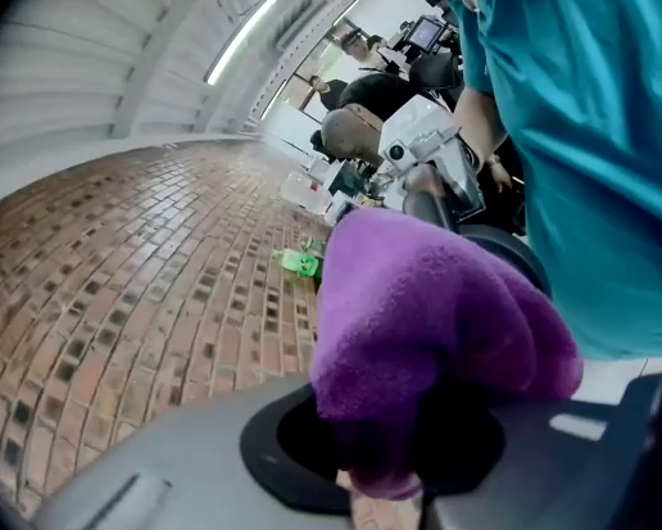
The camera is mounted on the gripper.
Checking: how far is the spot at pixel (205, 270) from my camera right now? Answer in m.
Maybe 0.651 m.
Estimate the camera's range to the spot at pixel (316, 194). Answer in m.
Somewhere near 1.513 m.
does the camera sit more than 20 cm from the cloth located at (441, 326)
No.
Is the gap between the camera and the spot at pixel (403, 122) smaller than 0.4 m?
Yes.
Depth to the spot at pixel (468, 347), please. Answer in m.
Roughly 0.070 m from the viewpoint.
